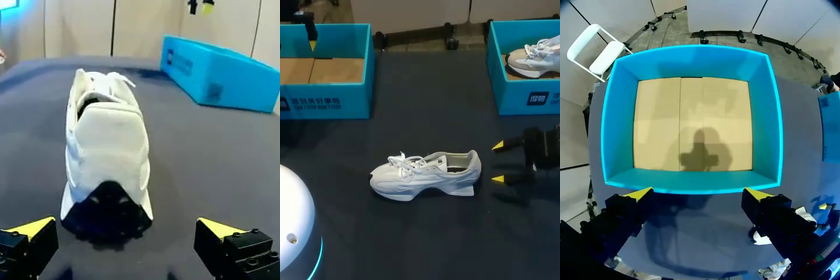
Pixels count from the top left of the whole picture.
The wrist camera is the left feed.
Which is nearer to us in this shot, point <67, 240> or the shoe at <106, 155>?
shoe at <106, 155>
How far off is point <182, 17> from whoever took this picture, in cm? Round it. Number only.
165
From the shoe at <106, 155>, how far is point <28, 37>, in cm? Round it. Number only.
207
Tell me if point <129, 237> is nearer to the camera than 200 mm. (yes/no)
yes
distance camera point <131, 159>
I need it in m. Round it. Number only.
0.13
